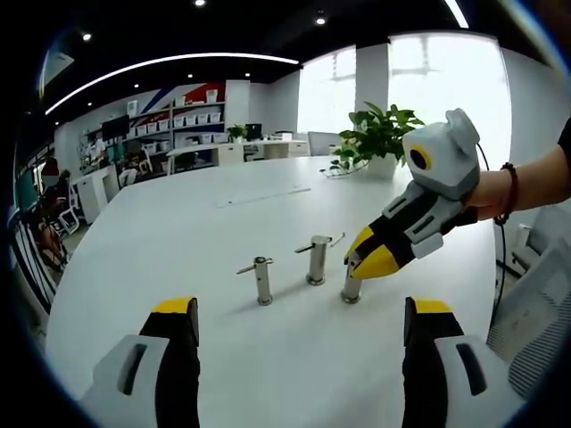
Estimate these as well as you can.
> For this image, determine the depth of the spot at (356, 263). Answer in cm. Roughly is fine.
18 cm
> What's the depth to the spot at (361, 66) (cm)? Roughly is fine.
220 cm
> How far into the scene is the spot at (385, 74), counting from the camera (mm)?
1932 mm
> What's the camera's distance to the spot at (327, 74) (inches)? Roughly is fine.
120 in
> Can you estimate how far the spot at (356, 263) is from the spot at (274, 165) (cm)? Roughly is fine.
85 cm
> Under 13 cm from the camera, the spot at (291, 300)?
No
